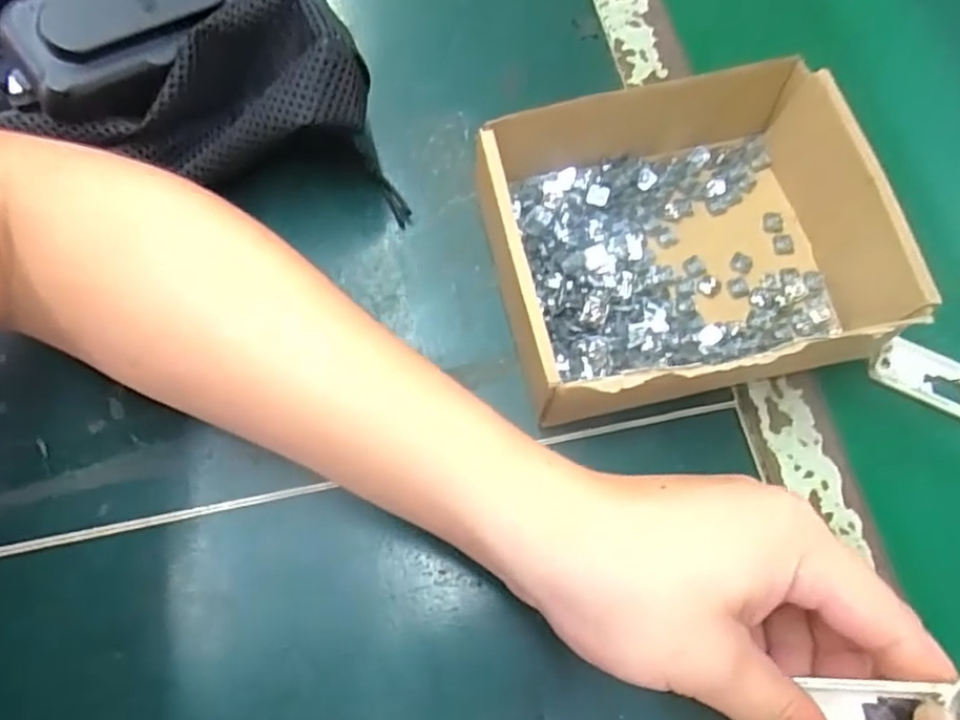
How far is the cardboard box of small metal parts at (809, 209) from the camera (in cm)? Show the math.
Edges: (499, 287), (897, 200)
True size ≈ 19.2 cm
Size in pixels = √((897 - 499)² + (287 - 200)²) = 407 px
Focal length ≈ 680 px
Depth = focal length × true size / size in pixels = 680 × 19.2 / 407 = 32.1 cm
